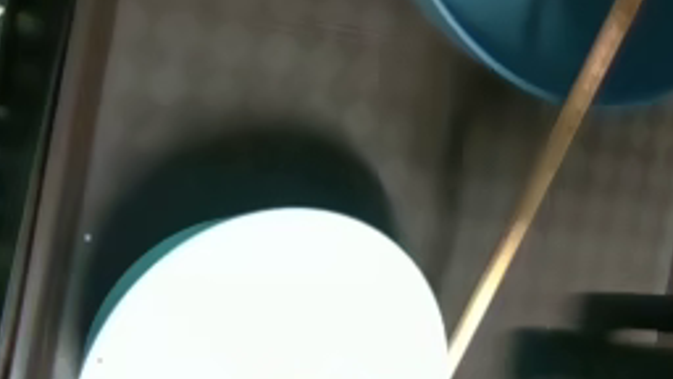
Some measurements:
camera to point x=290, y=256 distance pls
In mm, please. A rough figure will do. 281 millimetres or so.
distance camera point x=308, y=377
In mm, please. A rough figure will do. Close to 306 millimetres.
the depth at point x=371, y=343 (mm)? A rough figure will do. 295 millimetres or so.
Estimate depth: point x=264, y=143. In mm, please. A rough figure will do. Estimated at 292 millimetres.
